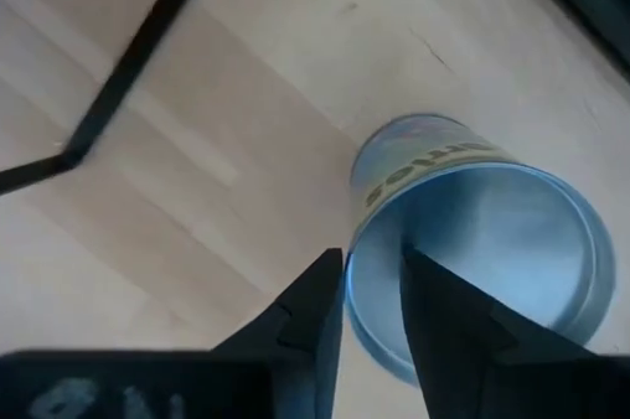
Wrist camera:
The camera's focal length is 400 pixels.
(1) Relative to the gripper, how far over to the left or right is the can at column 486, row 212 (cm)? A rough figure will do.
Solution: right 3 centimeters
